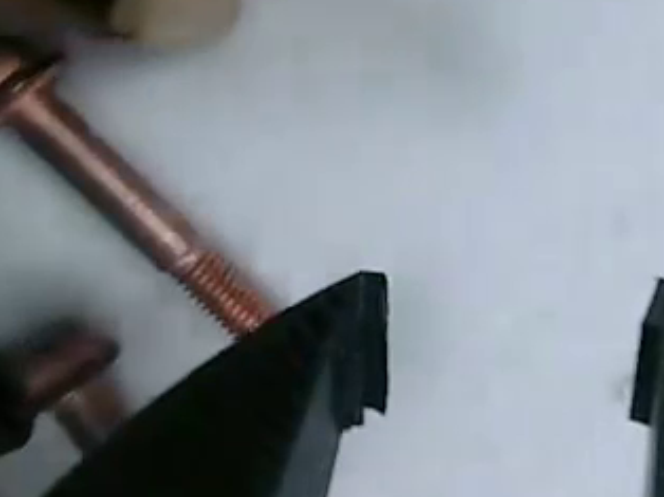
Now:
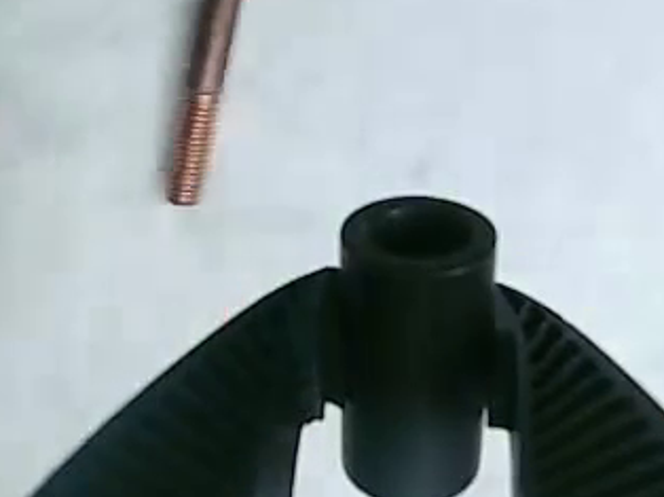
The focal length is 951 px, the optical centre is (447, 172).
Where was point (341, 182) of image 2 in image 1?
out of view
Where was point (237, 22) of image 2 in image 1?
hidden
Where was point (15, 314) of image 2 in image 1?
out of view
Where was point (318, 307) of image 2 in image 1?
on the gripper
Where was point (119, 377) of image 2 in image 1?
out of view
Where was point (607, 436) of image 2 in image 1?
on the gripper
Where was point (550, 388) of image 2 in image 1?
on the gripper
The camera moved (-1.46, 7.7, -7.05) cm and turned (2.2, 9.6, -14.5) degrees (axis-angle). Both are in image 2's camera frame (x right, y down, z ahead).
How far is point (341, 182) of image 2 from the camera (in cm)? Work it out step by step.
Same point in image 1: out of view, so can't triangulate
Estimated depth ≈ 24.6 cm
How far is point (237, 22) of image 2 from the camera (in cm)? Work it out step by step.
Same point in image 1: hidden, so can't triangulate
Estimated depth ≈ 23.6 cm
